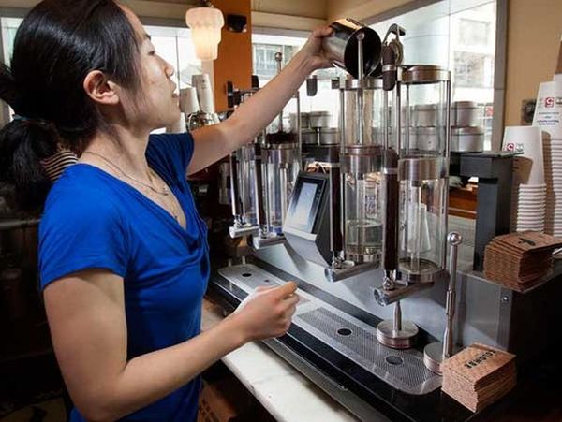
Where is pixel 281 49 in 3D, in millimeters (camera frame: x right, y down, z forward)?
(5, -1829, 5230)

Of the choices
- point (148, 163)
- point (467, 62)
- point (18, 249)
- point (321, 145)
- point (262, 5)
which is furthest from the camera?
point (262, 5)

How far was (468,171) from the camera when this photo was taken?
39.6 inches

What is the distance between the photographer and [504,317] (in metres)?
0.96

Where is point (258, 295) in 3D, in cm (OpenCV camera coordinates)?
(-4, 14, 79)

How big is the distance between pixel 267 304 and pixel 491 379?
1.52 feet

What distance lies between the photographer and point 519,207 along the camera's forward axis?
105cm

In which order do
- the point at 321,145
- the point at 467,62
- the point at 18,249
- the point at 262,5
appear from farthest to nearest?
the point at 262,5
the point at 467,62
the point at 18,249
the point at 321,145

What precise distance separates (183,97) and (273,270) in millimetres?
998

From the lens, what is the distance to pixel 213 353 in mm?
713

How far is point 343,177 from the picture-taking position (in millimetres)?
1143

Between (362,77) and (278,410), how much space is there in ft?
2.60

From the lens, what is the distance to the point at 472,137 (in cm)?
104

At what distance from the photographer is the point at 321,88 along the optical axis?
5.99 ft

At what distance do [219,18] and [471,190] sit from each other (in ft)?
7.72

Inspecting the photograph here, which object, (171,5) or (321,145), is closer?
(321,145)

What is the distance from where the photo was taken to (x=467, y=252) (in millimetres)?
1189

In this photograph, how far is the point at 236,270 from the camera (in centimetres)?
181

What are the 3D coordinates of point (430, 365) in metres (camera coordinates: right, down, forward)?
(0.33, 0.34, 1.02)

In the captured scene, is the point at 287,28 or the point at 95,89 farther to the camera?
the point at 287,28

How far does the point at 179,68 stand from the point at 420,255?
161 inches

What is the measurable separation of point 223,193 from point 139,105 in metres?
1.14

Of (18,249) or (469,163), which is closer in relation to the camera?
(469,163)
